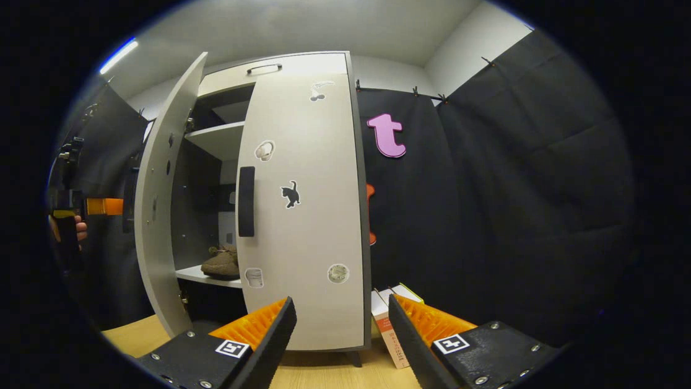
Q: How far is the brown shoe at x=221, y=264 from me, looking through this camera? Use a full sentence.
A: As far as I can tell, the brown shoe at x=221, y=264 is 14.3 in from the camera.
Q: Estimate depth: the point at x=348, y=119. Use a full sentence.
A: The estimated depth of the point at x=348, y=119 from the camera is 17.3 in.
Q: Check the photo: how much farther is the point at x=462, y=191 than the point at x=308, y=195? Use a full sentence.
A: From the viewpoint, the point at x=462, y=191 is farther than the point at x=308, y=195 by approximately 19.6 in.
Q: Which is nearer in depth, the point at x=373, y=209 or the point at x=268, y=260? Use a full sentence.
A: In this photo, of the point at x=373, y=209 and the point at x=268, y=260, the one closer to the camera is the point at x=268, y=260.
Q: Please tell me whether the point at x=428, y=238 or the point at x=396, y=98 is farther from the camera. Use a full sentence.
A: Depth comparison of the point at x=428, y=238 and the point at x=396, y=98: the farther is the point at x=396, y=98.
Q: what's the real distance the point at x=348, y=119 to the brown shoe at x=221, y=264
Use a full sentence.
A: The real-world distance between the point at x=348, y=119 and the brown shoe at x=221, y=264 is approximately 19.2 in.
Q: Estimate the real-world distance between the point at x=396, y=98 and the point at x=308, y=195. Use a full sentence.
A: The actual distance between the point at x=396, y=98 and the point at x=308, y=195 is close to 38.9 in.
